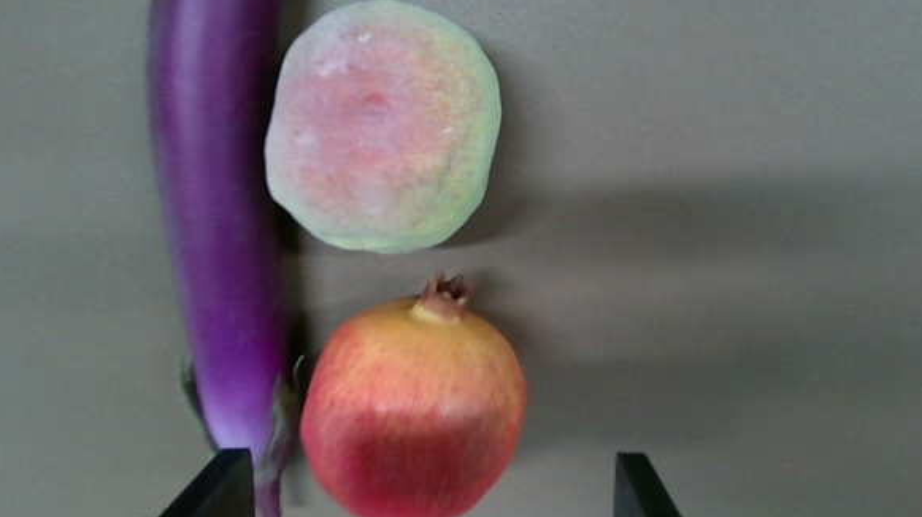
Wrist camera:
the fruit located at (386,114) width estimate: 65mm
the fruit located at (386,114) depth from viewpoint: 170mm
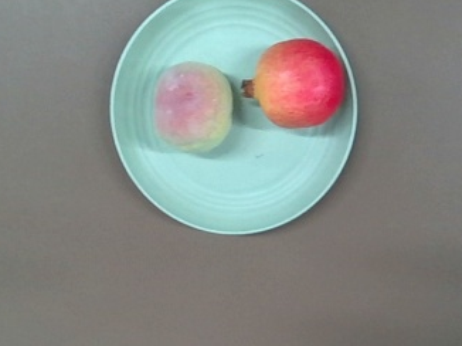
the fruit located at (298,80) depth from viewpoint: 460mm
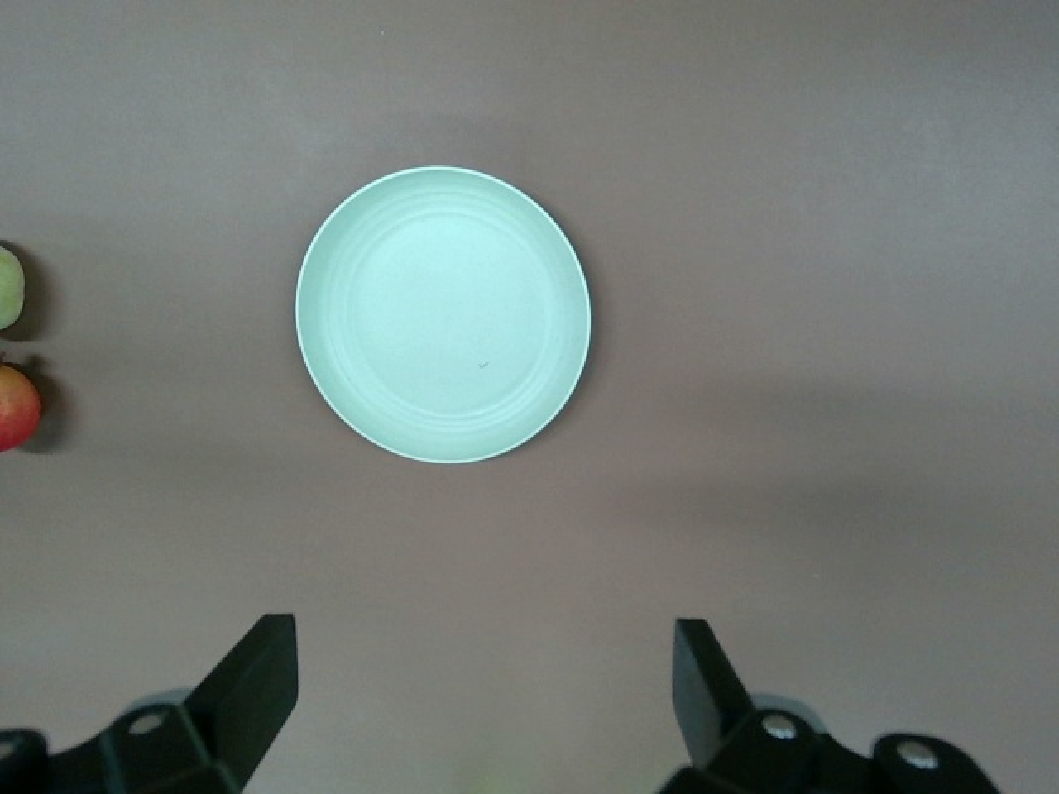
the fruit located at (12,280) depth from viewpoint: 498mm
